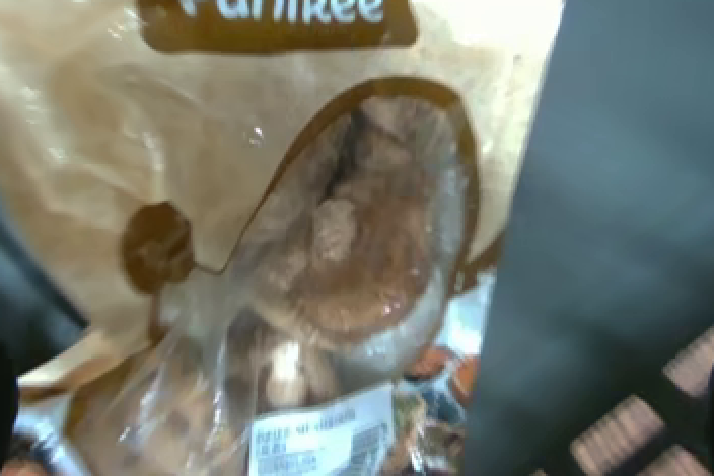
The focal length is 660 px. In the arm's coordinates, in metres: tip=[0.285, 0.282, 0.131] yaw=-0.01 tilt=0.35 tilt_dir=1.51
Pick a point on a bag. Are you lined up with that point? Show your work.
Bag: at (307, 173)
Spot straight below the gripper: (344, 229)
Offset right in the picture ~ -0.011 m
Offset up in the picture ~ 0.015 m
Picture right, in the arm's axes = (cos(yaw), sin(yaw)) = (cos(-0.01), sin(-0.01)) = (1.000, -0.010)
Picture up, in the arm's axes = (-sin(yaw), cos(yaw)) = (0.010, 1.000)
Move = offset right * picture right + offset up * picture up = -0.011 * (1.000, -0.010) + 0.015 * (0.010, 1.000) = (-0.011, 0.015) m
Target = tip + move = (0.285, 0.282) + (-0.011, 0.015) = (0.274, 0.297) m
Length of the move = sqrt((-0.011)**2 + 0.015**2) = 0.019 m
Lined up (within 0.02 m)? 0.019 < 0.02, so yes
